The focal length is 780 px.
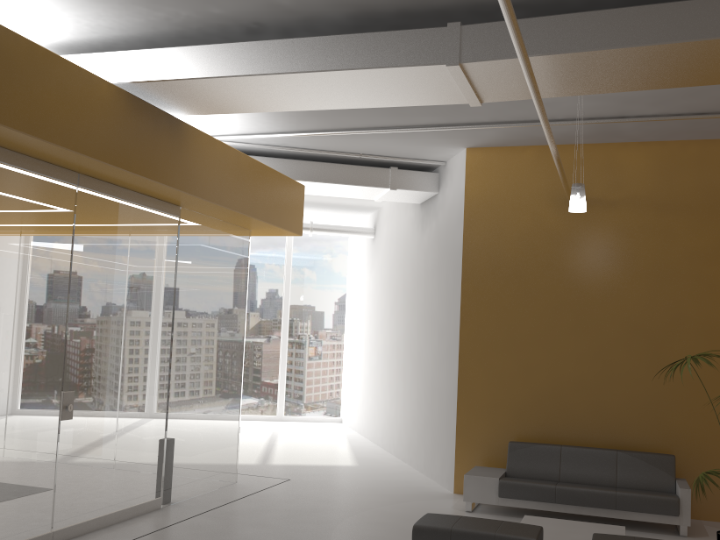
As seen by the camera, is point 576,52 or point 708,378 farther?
point 708,378

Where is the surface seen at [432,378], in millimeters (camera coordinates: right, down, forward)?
(1042, 1552, 11110)

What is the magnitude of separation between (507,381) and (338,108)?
4.43 meters

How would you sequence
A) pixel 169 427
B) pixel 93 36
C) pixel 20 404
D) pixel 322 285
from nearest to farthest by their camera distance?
pixel 20 404, pixel 93 36, pixel 169 427, pixel 322 285

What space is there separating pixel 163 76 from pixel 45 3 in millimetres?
1063

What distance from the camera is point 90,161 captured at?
6528 millimetres

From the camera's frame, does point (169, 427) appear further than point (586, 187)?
No

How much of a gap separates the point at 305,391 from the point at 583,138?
10011 mm

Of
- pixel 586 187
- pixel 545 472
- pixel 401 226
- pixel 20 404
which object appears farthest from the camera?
pixel 401 226

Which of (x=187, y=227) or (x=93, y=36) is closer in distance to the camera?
(x=93, y=36)

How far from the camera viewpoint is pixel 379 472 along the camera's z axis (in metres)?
11.3

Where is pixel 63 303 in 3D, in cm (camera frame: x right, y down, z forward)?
(-261, 30, 685)

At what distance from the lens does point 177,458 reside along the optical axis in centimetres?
862

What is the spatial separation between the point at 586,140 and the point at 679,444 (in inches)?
150

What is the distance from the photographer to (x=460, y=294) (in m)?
10.1

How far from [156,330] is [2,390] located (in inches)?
86.1

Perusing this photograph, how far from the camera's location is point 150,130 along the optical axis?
7.20 m

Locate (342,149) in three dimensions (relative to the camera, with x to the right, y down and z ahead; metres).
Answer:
(-0.24, -1.65, 10.71)

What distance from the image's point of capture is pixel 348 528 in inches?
308

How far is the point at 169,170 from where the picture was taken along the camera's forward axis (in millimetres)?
7513

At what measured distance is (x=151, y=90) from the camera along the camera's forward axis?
23.0ft

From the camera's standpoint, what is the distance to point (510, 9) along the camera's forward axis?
4.35m

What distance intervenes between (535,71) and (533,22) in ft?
1.34
